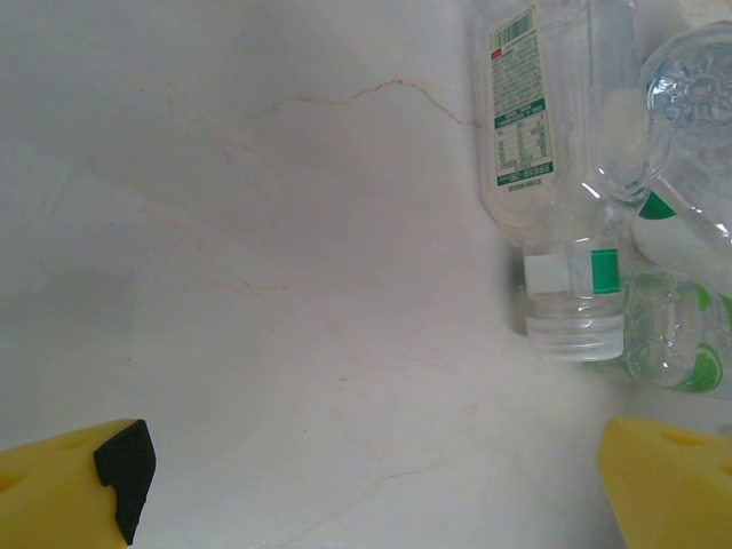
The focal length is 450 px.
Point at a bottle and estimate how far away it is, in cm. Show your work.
Position in the image: (561, 108)
Opposite edges: (481, 184), (645, 174)
Size in pixels = √((645 - 481)² + (184 - 174)²) = 164 px
Actual size ≈ 6.9 cm
Depth = focal length × actual size / size in pixels = 450 × 6.9 / 164 = 18.9 cm
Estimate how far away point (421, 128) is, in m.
0.198
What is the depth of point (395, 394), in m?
0.181
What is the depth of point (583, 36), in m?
0.179
